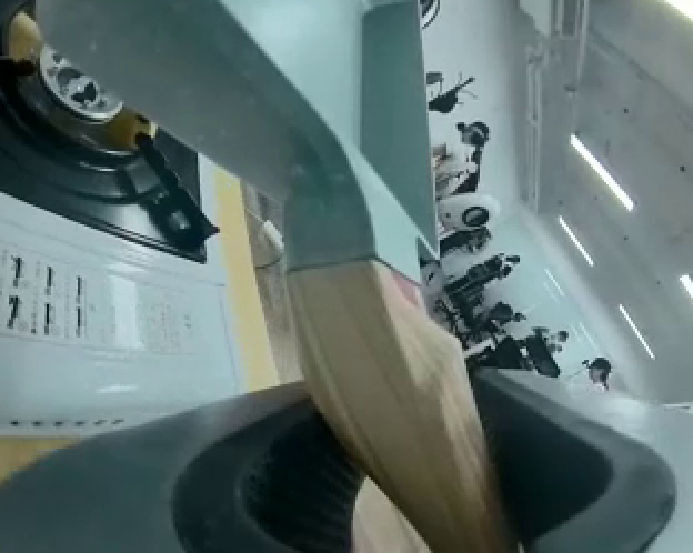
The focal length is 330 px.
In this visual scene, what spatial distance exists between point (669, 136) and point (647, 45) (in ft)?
3.773

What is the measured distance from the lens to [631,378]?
4582mm

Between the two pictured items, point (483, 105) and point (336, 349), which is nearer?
point (336, 349)

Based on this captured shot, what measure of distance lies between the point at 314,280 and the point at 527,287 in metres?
6.336

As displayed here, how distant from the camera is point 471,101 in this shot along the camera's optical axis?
377.9cm

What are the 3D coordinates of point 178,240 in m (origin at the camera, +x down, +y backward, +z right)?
(-0.020, -0.212, -0.109)

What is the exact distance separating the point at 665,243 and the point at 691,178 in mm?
1403

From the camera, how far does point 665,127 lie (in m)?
2.357

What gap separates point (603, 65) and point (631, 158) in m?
1.344

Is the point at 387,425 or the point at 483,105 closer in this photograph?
the point at 387,425

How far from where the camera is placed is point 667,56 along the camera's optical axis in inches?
65.25

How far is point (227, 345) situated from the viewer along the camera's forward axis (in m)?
0.212

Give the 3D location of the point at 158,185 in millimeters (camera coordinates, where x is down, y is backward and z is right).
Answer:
(-55, -206, -124)

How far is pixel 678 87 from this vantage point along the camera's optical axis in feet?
5.727

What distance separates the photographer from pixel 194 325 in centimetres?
19.7

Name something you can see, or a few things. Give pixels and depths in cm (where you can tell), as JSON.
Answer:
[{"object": "handle", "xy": [396, 405], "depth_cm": 6.6}, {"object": "burner", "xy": [65, 83]}]

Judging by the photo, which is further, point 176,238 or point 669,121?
point 669,121

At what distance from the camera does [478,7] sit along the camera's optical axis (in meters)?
2.575
